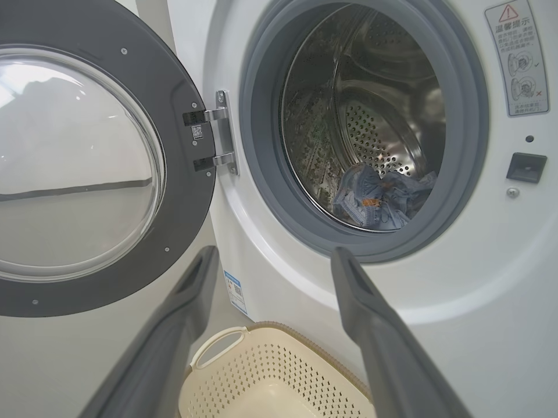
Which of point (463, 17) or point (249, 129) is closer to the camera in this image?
point (463, 17)

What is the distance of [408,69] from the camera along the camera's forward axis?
24.28 inches

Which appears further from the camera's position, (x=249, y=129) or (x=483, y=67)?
(x=249, y=129)

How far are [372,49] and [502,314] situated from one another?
59.2cm

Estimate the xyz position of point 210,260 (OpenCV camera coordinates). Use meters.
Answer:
(-0.025, 0.018, 0.100)

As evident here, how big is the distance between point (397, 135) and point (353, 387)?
1.771ft

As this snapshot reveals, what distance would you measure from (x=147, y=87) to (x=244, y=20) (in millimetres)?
169

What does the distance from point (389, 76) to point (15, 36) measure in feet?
2.146

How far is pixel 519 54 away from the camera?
0.217 meters

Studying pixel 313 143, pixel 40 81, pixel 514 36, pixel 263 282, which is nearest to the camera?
pixel 514 36

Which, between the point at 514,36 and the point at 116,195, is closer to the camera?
the point at 514,36

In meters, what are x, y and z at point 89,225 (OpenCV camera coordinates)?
(-0.309, 0.026, 0.446)

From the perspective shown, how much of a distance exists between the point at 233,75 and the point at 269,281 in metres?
0.371

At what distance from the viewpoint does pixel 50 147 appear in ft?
1.260

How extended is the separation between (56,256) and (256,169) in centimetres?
35.7

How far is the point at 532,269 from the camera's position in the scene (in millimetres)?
241

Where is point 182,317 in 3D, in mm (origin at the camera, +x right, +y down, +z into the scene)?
(-26, 29, 73)

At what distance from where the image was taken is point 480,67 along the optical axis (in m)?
0.239

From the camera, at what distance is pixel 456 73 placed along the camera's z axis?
0.248 meters

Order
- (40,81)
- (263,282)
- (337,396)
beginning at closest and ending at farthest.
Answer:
(40,81) < (337,396) < (263,282)

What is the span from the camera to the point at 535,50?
0.210 m

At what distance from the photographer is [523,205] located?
24.3 cm

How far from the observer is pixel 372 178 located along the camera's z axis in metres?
0.571
